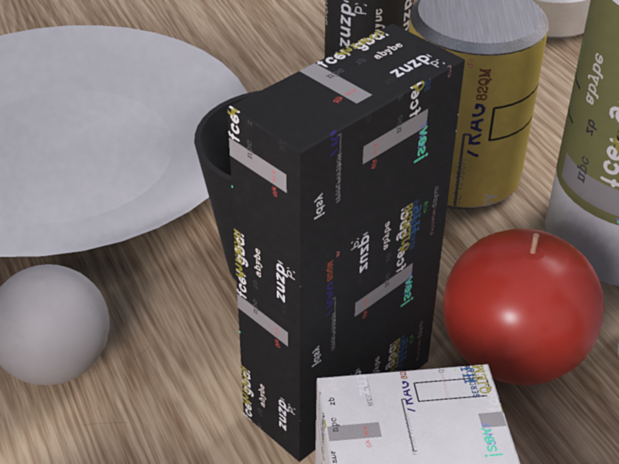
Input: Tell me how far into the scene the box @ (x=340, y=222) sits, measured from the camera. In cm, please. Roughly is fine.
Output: 39 centimetres.
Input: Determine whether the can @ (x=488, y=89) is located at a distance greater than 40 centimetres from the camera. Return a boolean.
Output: True
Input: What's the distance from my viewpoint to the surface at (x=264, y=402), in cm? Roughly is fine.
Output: 46 centimetres.
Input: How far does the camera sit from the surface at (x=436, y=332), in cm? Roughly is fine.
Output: 53 centimetres.
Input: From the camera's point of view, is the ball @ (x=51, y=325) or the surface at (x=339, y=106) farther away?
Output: The ball @ (x=51, y=325).
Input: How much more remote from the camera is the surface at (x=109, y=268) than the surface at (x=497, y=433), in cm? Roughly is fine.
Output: 17 centimetres.
